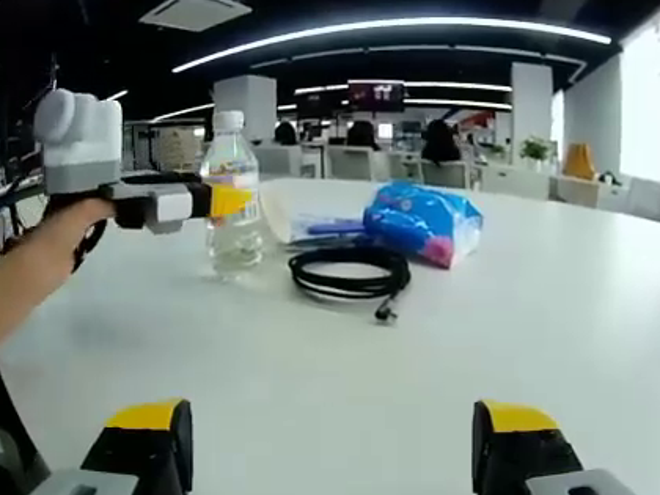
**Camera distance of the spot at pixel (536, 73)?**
Looks like 4640 mm.

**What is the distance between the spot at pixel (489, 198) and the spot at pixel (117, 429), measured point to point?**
Somewhere around 1064 mm.

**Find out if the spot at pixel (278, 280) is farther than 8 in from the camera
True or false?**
true

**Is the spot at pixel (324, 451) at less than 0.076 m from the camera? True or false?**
false

